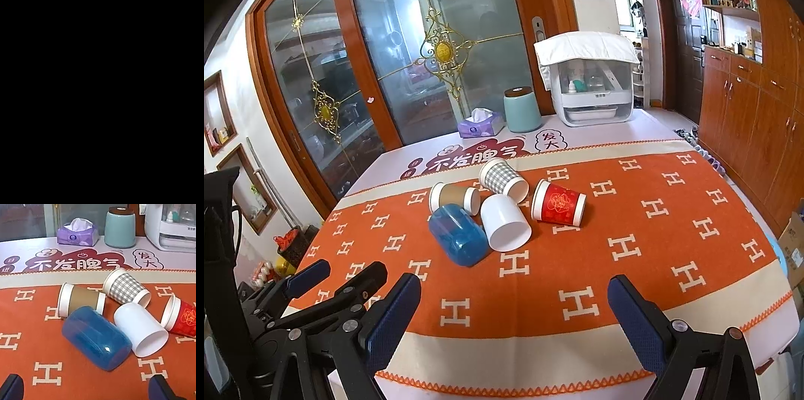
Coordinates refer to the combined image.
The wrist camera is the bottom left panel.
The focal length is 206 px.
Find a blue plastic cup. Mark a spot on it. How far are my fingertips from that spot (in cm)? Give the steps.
Where the fingertips would meet: at (87, 374), depth ≈ 13.1 cm
Blue plastic cup: at (96, 341), depth ≈ 31.1 cm
Forward = object depth − fingertip depth = 31.1 − 13.1 = 18.0 cm
Right of the fingertips ≈ 1.4 cm
Down from the fingertips ≈ -0.3 cm
Total distance = √(forward² + right² + down²) = √(18.0² + 1.4² + (-0.3)²) = 18.1 cm
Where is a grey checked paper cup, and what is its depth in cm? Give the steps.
Position in the image: (126, 287)
Edge pixels: (107, 276), (145, 307)
Apparent size = √((145 − 107)² + (307 − 276)²) = 49 px
Actual size ≈ 10.1 cm
Distance = focal length × actual size / apparent size = 206 × 10.1 / 49 = 42.5 cm
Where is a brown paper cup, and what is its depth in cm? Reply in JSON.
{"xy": [81, 302], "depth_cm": 37.1}
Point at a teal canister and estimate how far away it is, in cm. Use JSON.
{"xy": [119, 227], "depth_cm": 63.7}
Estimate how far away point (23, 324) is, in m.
0.41
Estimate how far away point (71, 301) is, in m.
0.37
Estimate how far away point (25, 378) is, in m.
0.31
